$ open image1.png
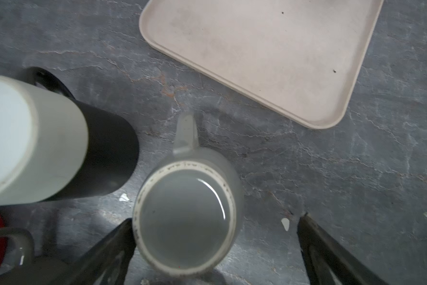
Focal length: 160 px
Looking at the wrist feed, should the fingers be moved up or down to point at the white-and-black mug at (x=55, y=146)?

Up

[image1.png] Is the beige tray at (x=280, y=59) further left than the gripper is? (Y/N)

N

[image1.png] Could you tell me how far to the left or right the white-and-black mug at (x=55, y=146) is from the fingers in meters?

0.095 metres to the left

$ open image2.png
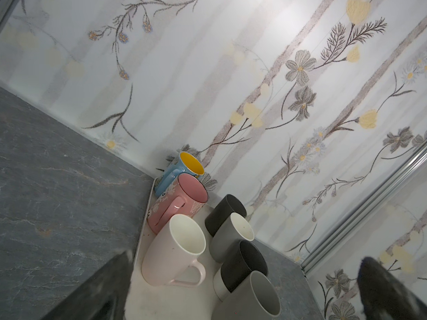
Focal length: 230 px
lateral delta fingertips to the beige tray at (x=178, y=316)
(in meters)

0.113 metres to the left

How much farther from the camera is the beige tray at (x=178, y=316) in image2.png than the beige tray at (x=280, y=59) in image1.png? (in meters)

0.192 metres

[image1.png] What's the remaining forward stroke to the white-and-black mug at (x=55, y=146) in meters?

Approx. 0.023 metres

